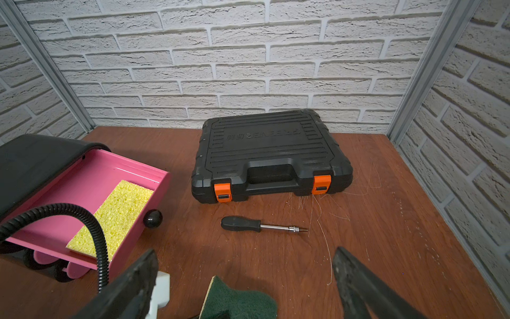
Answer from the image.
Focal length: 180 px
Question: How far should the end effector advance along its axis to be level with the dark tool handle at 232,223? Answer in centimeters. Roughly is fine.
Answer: 22 cm

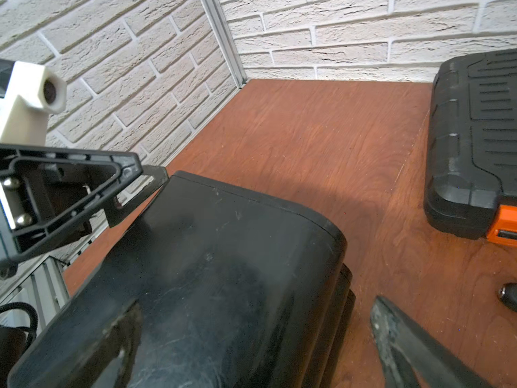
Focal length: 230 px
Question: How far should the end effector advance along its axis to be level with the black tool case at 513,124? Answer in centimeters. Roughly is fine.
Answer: 19 cm

